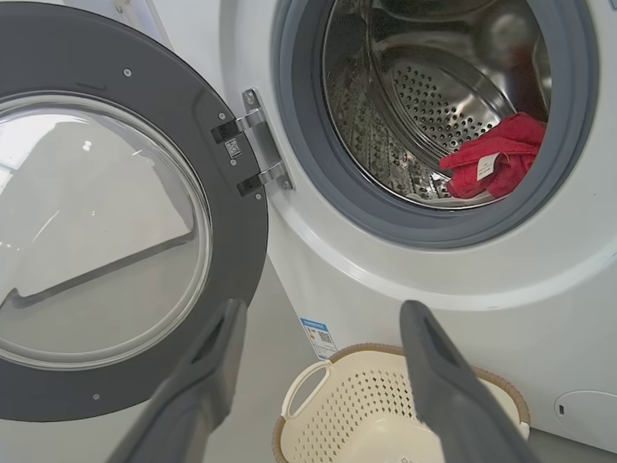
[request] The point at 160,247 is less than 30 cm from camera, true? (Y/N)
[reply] N
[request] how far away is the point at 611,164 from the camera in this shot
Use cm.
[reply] It's roughly 28.7 cm from the lens.
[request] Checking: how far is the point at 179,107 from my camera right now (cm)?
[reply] Its depth is about 42.6 cm.
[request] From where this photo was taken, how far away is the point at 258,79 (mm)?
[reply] 452 mm or so.
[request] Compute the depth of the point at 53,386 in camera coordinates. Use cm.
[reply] I'd say 41.2 cm.
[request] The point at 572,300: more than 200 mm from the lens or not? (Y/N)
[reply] Y
